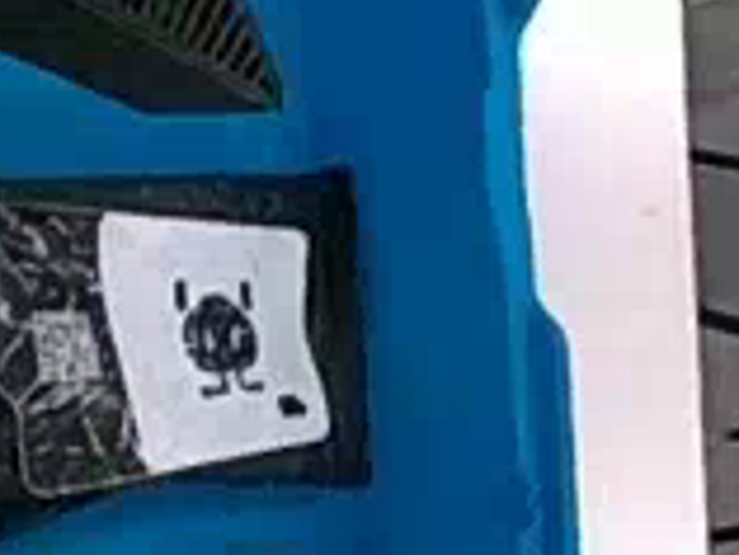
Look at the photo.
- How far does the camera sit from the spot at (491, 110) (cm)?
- Close to 26.9 centimetres.
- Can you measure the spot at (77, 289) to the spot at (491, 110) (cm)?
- Around 10.7 centimetres, point to point.
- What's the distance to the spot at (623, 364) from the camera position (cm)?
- Roughly 41.9 centimetres.
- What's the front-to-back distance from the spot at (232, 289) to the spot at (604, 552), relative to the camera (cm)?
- It's 14.5 centimetres farther away.
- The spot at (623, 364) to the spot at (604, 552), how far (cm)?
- 7.9 centimetres or so.
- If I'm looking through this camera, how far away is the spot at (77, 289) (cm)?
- It's roughly 23.6 centimetres from the lens.
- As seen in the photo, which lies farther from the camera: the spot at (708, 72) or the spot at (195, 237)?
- The spot at (708, 72).
